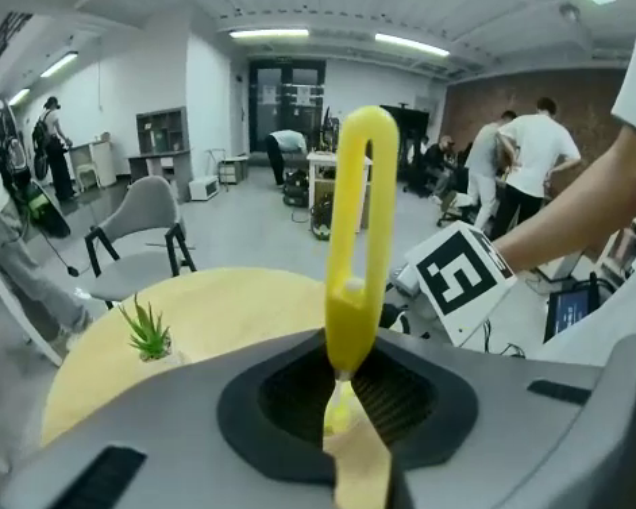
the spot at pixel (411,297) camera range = 18 centimeters
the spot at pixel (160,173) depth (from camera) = 240 centimeters
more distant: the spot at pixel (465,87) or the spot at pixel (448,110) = the spot at pixel (448,110)
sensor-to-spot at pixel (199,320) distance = 33 centimeters
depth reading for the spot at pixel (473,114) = 289 centimeters
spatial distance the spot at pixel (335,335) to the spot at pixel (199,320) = 34 centimeters
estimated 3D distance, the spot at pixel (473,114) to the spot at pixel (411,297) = 502 centimeters
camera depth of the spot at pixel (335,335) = 9 centimeters
